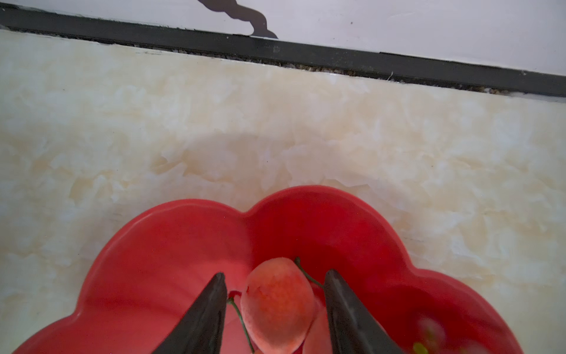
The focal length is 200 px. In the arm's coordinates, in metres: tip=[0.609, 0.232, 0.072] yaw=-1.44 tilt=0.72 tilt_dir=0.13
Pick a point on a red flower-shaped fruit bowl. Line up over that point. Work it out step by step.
Red flower-shaped fruit bowl: pixel (191, 239)
Spot straight below the gripper: (273, 273)
Offset right in the picture: about -0.042 m
Offset up in the picture: about 0.018 m
Picture right, in the arm's axes = (cos(yaw), sin(yaw)) = (cos(-1.44), sin(-1.44)) = (0.130, -0.991)
Picture up, in the arm's axes = (-sin(yaw), cos(yaw)) = (0.991, 0.130)
Move = offset right * picture right + offset up * picture up = -0.042 * (0.130, -0.991) + 0.018 * (0.991, 0.130) = (0.012, 0.044) m
Target = tip + move = (0.609, 0.232) + (0.012, 0.044) = (0.621, 0.276) m
Distance to move = sqrt(0.012^2 + 0.044^2) = 0.046 m
Lined up before the move (within 0.02 m)? 0.046 >= 0.02, so no
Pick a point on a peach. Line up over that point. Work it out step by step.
Peach: pixel (278, 304)
Spot straight below the gripper: (273, 273)
Offset right in the picture: about 0.003 m
Offset up in the picture: about -0.013 m
Picture right, in the arm's axes = (cos(yaw), sin(yaw)) = (cos(-1.44), sin(-1.44)) = (0.130, -0.991)
Picture up, in the arm's axes = (-sin(yaw), cos(yaw)) = (0.991, 0.130)
Move = offset right * picture right + offset up * picture up = 0.003 * (0.130, -0.991) + (-0.013) * (0.991, 0.130) = (-0.012, -0.005) m
Target = tip + move = (0.609, 0.232) + (-0.012, -0.005) = (0.597, 0.227) m
Distance to move = sqrt((-0.012)^2 + (-0.005)^2) = 0.013 m
Lined up before the move (within 0.02 m)? 0.013 < 0.02, so yes
